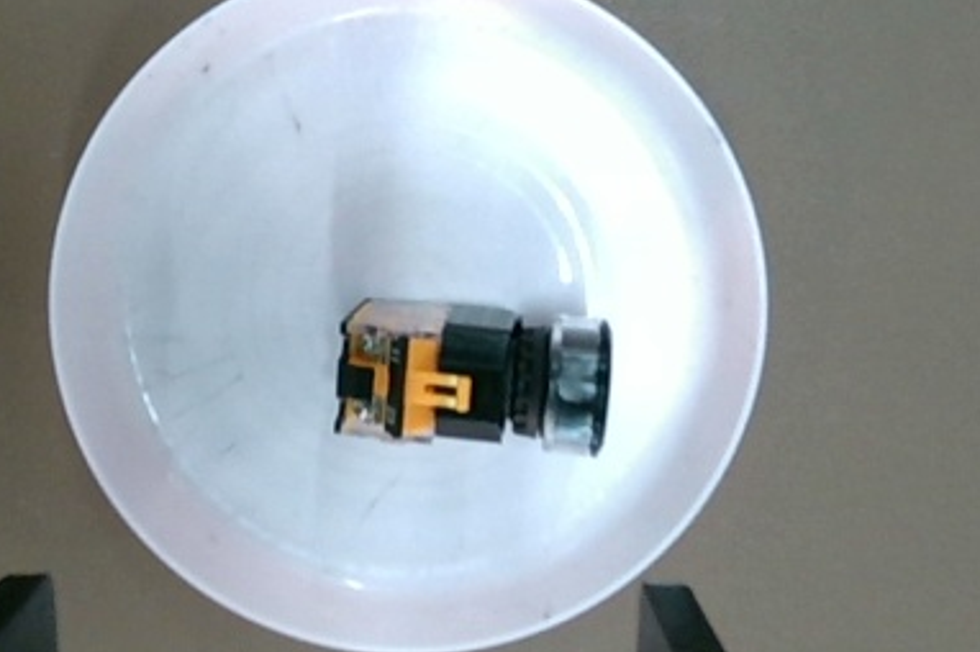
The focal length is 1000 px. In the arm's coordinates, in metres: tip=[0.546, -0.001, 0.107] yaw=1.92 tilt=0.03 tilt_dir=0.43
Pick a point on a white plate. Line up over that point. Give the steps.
White plate: pixel (434, 127)
Going straight down, the gripper lands at: (374, 441)
Gap right in the image: about 0.017 m
Gap up in the image: about 0.075 m
Image right, in the arm's axes = (cos(yaw), sin(yaw)) = (cos(1.92), sin(1.92)) = (-0.342, 0.940)
Image up, in the arm's axes = (-sin(yaw), cos(yaw)) = (-0.940, -0.342)
Move = gap right * image right + gap up * image up = 0.017 * (-0.342, 0.940) + 0.075 * (-0.940, -0.342) = (-0.076, -0.010) m
Goal = tip + move = (0.546, -0.001) + (-0.076, -0.010) = (0.470, -0.011) m
Length of the move = sqrt((-0.076)^2 + (-0.010)^2) = 0.077 m
Already lined up (within 0.02 m)? 0.077 >= 0.02, so no
